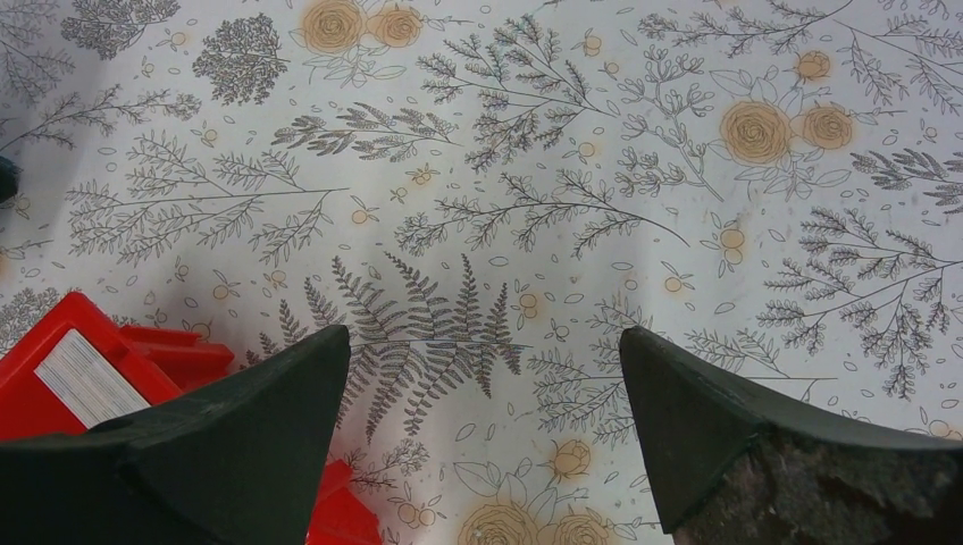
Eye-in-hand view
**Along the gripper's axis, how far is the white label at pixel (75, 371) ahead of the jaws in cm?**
about 1.1 cm

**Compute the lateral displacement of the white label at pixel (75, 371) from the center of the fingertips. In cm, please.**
15.8 cm left

